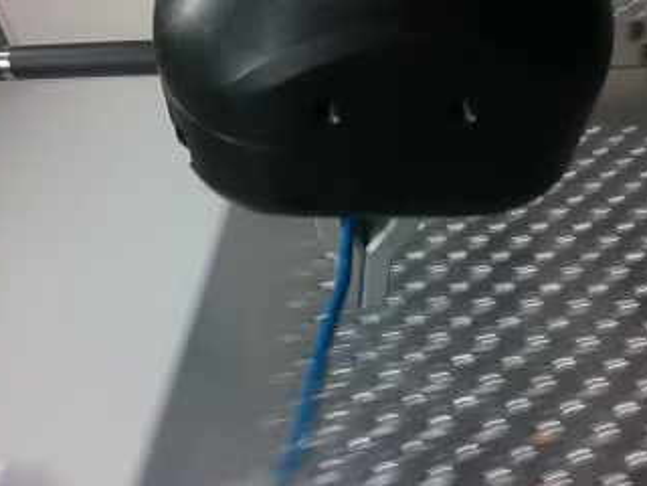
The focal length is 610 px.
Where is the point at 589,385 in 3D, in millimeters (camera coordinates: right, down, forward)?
(105, 57, 244)

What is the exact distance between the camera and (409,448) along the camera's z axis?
0.23 m

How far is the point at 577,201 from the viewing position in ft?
1.05

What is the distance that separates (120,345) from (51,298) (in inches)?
2.18

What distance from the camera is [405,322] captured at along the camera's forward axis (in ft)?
0.89

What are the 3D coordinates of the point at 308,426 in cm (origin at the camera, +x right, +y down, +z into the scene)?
(-0.6, 7.2, 24.1)

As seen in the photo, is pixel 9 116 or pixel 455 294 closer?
pixel 455 294

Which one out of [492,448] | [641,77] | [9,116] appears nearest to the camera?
[492,448]

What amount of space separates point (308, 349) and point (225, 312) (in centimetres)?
4.6

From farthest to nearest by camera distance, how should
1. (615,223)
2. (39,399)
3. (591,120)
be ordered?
(591,120) → (615,223) → (39,399)

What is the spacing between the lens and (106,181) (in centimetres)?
37.4

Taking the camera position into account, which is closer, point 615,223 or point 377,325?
point 377,325

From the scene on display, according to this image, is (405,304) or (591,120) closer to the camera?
(405,304)

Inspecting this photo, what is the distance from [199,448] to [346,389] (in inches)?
2.48

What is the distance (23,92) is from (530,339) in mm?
397

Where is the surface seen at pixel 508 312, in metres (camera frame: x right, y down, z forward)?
(0.082, 0.031, 0.272)

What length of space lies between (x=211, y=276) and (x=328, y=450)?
111 millimetres

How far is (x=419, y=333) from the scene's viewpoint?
0.880 feet

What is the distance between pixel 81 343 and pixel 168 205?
10.0 centimetres

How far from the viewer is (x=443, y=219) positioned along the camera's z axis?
1.044 ft

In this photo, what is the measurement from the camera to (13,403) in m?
0.27

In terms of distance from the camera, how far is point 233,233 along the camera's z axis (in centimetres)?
32.5

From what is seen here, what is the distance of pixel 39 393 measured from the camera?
26.7 cm
